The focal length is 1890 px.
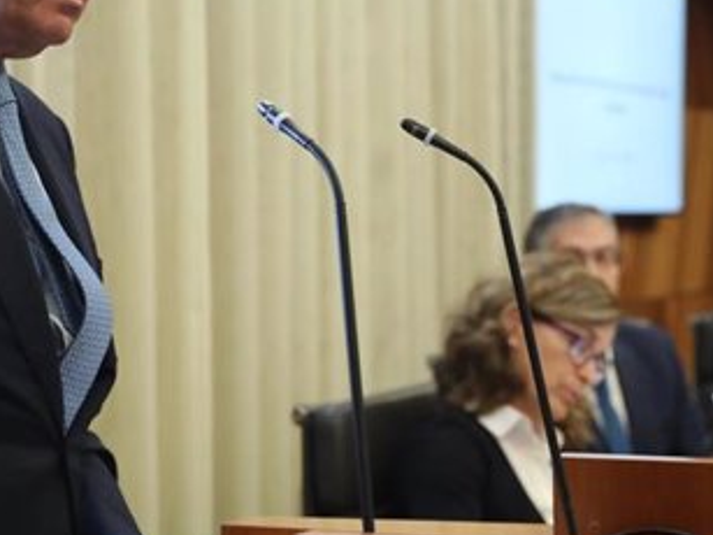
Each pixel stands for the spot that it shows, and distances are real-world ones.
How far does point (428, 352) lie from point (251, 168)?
1.01m

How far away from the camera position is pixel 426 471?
333cm

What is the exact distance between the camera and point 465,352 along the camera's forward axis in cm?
349

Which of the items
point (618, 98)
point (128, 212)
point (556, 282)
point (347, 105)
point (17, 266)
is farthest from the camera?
point (618, 98)

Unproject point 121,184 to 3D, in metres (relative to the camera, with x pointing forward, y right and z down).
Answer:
(4.10, -0.51, -0.18)

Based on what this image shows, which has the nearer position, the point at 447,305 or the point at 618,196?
the point at 447,305

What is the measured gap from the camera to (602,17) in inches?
251

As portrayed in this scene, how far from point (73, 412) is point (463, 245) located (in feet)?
11.9

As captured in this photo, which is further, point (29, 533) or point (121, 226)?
point (121, 226)

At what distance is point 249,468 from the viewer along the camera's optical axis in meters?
4.60

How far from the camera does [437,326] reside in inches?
211

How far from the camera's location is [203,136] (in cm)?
431

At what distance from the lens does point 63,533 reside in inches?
72.6

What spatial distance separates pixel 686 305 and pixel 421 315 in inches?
93.2

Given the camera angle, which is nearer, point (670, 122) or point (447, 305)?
point (447, 305)

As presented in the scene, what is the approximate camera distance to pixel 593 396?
400 cm

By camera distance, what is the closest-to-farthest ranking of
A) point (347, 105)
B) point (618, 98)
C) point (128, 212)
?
point (128, 212)
point (347, 105)
point (618, 98)

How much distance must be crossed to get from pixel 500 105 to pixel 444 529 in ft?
13.1

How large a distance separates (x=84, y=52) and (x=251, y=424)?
1.05 meters

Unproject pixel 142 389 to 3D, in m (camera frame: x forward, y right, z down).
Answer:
(4.12, -0.46, 0.26)

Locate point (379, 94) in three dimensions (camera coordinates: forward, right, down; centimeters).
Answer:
(506, 6, -46)

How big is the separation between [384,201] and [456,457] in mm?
1799

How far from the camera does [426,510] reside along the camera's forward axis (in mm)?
3294
